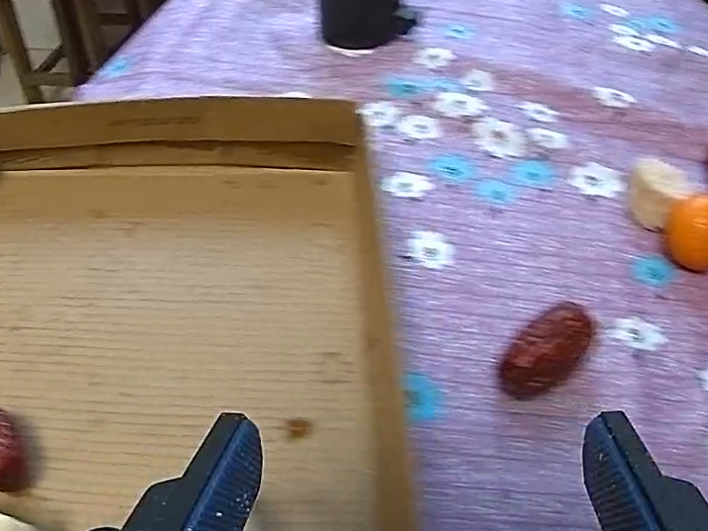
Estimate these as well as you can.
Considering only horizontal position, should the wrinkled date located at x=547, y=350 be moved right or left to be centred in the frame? left
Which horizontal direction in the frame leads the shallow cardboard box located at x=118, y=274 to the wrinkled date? right
